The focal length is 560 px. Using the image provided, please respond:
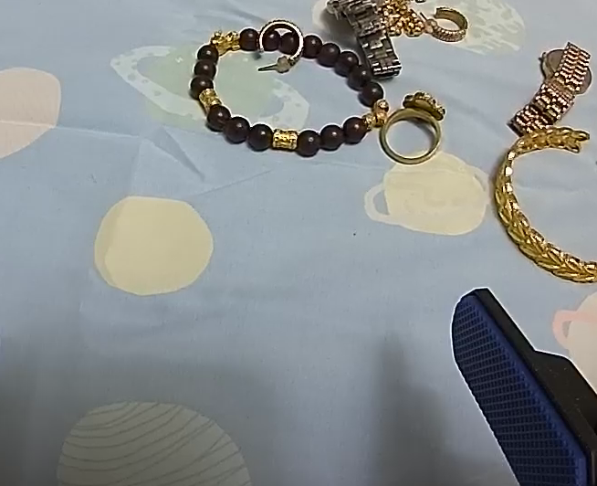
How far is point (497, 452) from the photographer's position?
13.9 centimetres

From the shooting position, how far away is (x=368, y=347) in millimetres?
152

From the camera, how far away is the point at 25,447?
12.9 centimetres

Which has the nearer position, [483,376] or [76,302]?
[483,376]

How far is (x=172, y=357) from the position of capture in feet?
0.479

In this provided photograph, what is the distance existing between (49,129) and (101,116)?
1.9 cm

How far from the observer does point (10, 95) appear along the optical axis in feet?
0.608

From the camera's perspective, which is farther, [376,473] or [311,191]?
[311,191]

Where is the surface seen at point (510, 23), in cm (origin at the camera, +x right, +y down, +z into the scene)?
(9.6, -9.2, 22.3)

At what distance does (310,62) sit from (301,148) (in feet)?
0.140

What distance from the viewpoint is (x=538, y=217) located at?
0.175 meters

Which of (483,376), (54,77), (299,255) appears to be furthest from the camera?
(54,77)

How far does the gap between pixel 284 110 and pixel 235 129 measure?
0.021 m

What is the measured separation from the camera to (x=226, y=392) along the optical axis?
0.143 meters

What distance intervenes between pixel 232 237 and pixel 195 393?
0.154ft

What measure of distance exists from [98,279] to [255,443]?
6.3cm

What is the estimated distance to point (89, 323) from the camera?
148 mm

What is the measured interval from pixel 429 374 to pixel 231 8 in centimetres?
15.8

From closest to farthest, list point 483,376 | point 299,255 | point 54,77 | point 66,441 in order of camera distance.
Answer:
point 483,376
point 66,441
point 299,255
point 54,77

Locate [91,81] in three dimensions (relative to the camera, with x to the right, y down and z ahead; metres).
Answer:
(-0.075, -0.058, 0.191)

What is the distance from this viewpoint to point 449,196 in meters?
0.177

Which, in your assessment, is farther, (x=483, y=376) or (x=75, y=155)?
(x=75, y=155)

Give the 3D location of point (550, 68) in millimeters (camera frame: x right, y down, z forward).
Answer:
(105, -67, 208)
